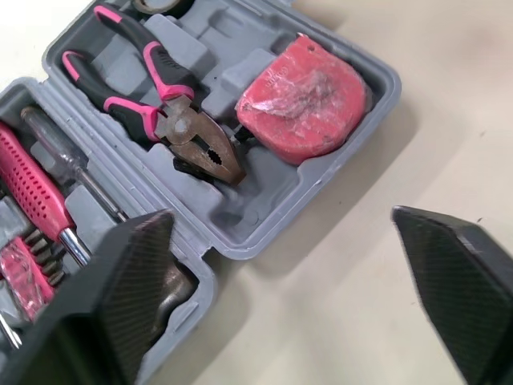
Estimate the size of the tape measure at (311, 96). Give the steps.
Physical span ~ 5.4 cm
Edge pixels: (267, 146), (343, 61)
Span in pixels = sqrt((343 - 267)**2 + (146 - 61)**2) = 114 px
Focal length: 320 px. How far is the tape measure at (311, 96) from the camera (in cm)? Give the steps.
Depth = focal length * physical span / span in pixels = 320 * 5.4 / 114 = 15.2 cm
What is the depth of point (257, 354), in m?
0.140
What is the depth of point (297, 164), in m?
0.149
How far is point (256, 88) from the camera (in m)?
0.157
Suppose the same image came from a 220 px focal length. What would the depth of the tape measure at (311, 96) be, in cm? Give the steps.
Depth = focal length * physical span / span in pixels = 220 * 5.4 / 114 = 10.4 cm
